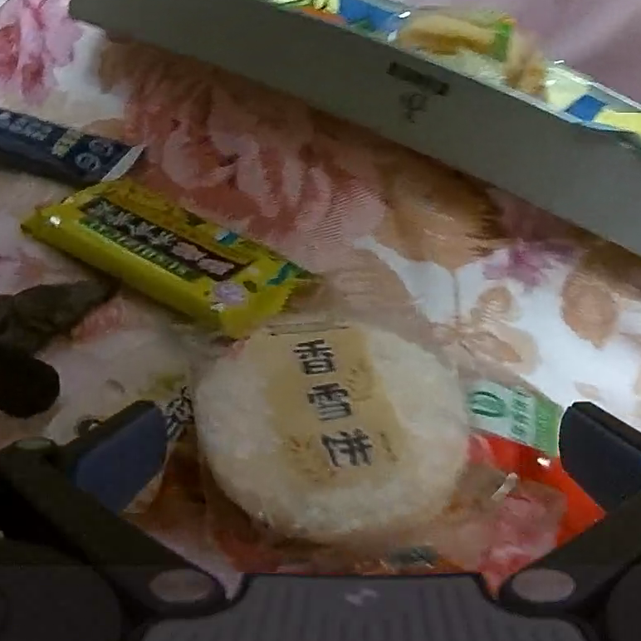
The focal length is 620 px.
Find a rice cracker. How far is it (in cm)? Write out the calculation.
Location: (334, 430)
Edge pixels: (196, 436), (469, 436)
Span in pixels = 469 − 196 = 273 px
Physical span ≈ 6.9 cm
Depth = focal length × physical span / span in pixels = 620 × 6.9 / 273 = 15.7 cm
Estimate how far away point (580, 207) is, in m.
0.213
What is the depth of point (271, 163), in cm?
27.1
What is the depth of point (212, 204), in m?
0.265
